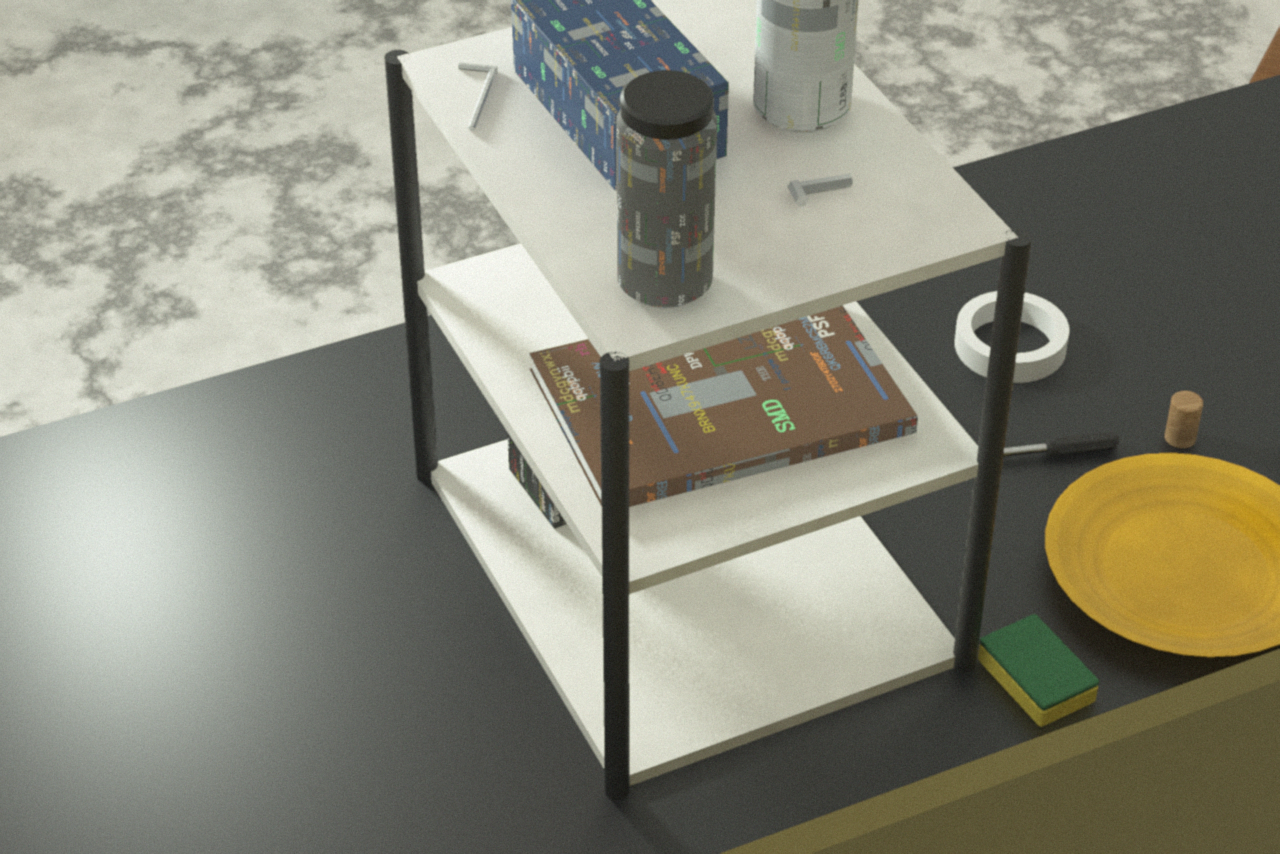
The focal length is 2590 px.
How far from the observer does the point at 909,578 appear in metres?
2.136

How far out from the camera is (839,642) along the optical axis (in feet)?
6.775

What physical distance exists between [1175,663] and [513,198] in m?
0.675

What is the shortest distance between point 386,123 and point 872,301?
190.4cm

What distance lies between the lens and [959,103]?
13.802ft

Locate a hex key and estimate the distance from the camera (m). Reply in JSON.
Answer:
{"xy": [817, 187], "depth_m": 1.808}

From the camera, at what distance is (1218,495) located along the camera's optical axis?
2194mm

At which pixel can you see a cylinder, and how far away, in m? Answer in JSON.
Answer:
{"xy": [1183, 419], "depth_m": 2.231}

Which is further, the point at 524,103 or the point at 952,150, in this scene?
the point at 952,150

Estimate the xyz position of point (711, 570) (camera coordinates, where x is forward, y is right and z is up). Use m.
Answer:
(2.125, 0.059, -0.118)

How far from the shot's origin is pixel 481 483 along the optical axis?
220.1 centimetres

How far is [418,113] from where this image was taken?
418.3cm

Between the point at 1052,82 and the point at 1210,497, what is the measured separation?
7.083 ft

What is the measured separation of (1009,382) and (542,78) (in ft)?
1.319

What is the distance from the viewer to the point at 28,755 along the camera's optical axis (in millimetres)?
1993

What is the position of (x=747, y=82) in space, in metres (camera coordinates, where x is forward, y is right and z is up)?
(1.913, 0.080, 0.255)

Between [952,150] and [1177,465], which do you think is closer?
[1177,465]

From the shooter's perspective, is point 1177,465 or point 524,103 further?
point 1177,465

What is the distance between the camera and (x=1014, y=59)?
14.111 feet
